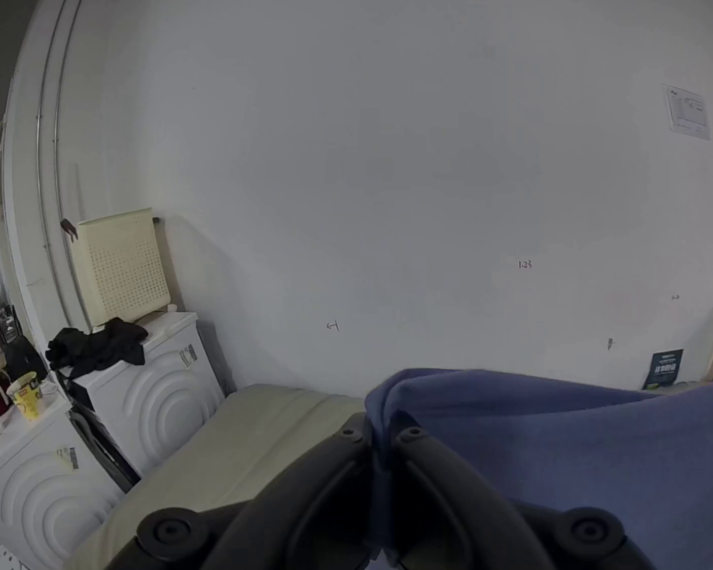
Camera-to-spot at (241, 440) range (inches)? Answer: 33.2in
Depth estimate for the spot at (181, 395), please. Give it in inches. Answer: 39.1in
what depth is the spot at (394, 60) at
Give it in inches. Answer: 27.2in
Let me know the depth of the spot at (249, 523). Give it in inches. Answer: 1.8in
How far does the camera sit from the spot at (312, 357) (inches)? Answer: 44.7in
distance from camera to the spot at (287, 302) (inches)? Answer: 42.8in
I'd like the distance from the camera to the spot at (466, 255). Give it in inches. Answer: 31.9in
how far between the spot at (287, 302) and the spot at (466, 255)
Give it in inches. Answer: 26.4in
